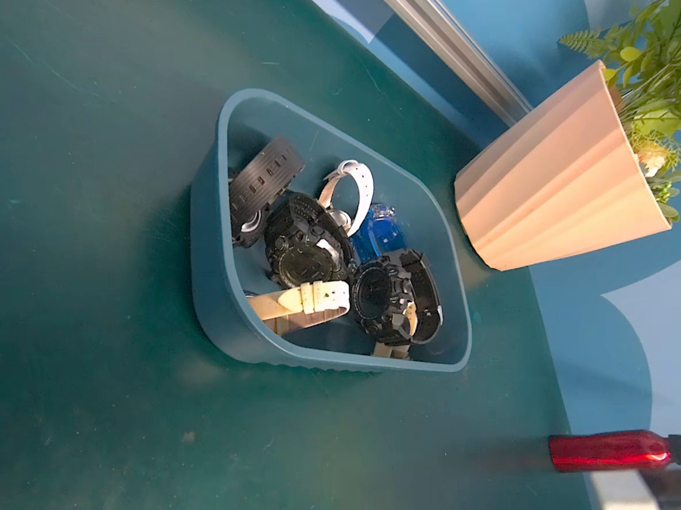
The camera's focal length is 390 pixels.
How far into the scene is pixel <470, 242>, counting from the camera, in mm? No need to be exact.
~559mm
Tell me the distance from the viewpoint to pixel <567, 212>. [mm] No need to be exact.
~493mm
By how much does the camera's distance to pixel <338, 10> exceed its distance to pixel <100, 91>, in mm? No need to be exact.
~250mm
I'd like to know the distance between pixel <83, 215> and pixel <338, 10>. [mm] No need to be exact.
~396mm
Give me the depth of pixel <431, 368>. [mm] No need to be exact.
~281mm
